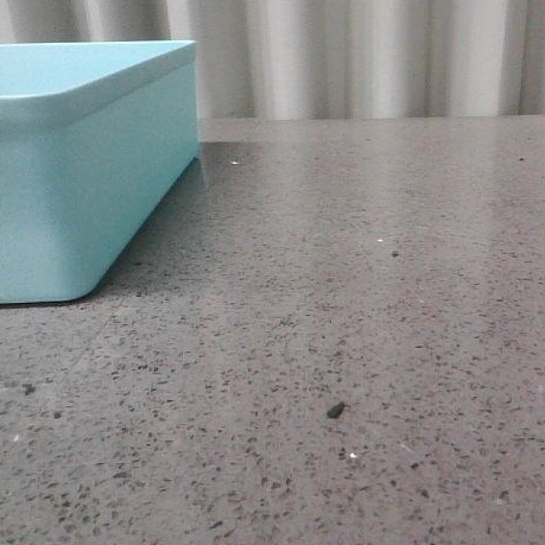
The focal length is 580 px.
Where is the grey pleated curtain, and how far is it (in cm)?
(268, 45), 71.7 cm
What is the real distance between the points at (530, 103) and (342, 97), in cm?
25.4
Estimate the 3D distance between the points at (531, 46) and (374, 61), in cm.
22.1
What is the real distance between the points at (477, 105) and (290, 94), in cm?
23.1
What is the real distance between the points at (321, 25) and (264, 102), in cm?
12.3
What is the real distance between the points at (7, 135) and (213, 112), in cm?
50.9
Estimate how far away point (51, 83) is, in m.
0.532
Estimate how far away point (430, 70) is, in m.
0.785
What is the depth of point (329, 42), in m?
0.748
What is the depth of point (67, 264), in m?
0.279
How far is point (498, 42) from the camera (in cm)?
69.0
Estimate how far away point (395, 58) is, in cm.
69.7
